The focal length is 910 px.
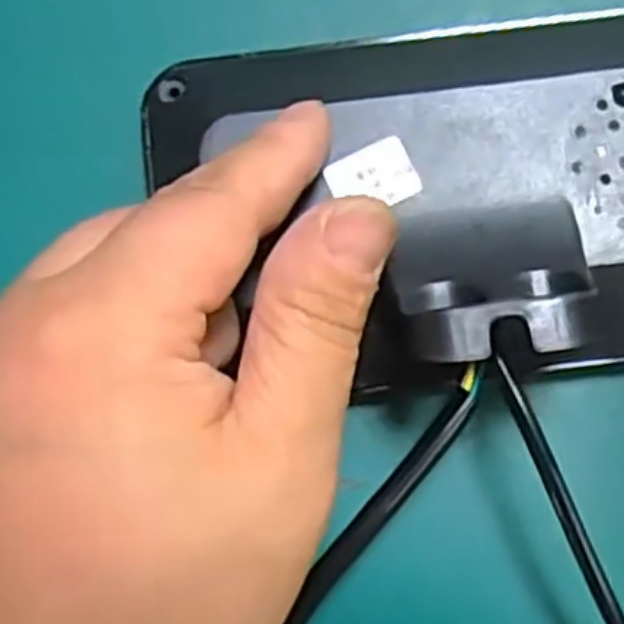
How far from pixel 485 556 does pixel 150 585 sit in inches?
4.15

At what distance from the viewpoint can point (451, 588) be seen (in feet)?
0.757

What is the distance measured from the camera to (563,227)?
0.211m

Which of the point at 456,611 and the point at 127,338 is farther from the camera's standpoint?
the point at 456,611

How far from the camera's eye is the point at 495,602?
0.229 m

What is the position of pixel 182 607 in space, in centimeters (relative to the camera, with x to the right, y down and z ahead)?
(-2.2, 5.0, 15.6)

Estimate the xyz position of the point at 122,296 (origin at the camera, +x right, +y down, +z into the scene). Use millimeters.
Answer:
(-34, -3, 165)

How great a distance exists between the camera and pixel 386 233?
0.593ft

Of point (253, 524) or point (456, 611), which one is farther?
point (456, 611)

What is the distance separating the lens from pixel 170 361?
164 millimetres

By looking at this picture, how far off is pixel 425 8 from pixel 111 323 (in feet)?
0.465

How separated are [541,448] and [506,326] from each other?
0.035 m

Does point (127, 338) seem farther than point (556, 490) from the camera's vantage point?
No

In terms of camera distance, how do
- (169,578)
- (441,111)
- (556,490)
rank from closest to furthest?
(169,578) → (556,490) → (441,111)

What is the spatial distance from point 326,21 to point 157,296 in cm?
12.0

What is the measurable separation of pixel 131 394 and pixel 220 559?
3.2 centimetres

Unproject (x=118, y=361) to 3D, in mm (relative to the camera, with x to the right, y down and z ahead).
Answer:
(-33, 8, 159)

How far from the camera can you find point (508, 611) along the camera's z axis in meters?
0.228

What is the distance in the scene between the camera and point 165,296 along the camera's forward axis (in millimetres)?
167

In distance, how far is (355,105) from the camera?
0.720ft

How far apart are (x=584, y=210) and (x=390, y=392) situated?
2.65 inches

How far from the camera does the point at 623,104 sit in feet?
0.702

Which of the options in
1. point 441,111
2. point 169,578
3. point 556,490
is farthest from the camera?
point 441,111
